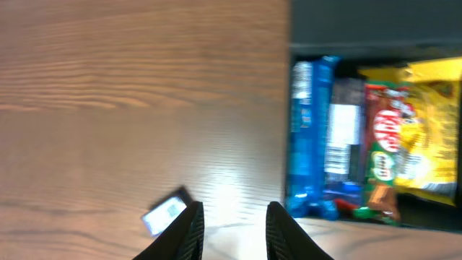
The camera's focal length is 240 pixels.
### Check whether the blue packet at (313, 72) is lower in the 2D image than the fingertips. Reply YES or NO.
NO.

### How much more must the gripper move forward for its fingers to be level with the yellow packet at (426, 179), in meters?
0.131 meters from the fingertips.

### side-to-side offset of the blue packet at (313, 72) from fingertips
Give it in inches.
Just about 3.3 inches right.

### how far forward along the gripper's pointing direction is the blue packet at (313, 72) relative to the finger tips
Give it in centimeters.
17.4 centimeters in the pointing direction.

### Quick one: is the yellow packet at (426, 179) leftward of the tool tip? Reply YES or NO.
NO

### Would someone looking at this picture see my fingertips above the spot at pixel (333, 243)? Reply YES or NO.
YES.

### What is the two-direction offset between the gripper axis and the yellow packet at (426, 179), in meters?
It's 0.209 meters right and 0.086 meters down.

